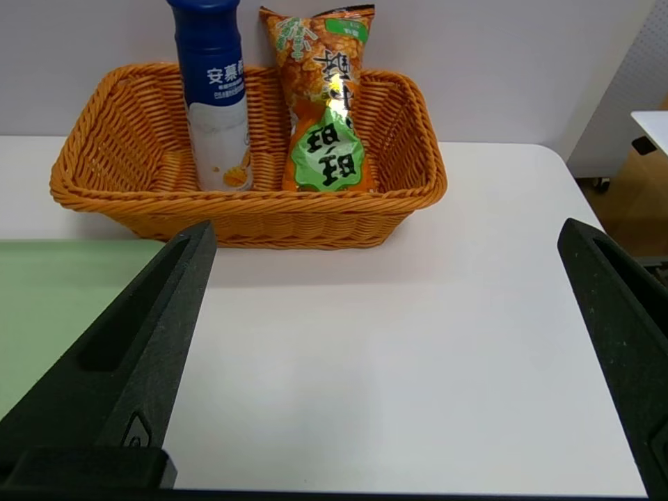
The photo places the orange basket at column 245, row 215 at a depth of 35 centimetres.
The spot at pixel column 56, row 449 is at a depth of 7 centimetres.
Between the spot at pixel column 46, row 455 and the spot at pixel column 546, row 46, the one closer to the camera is the spot at pixel column 46, row 455.
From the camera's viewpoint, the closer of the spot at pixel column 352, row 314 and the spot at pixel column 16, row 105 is the spot at pixel column 352, row 314.
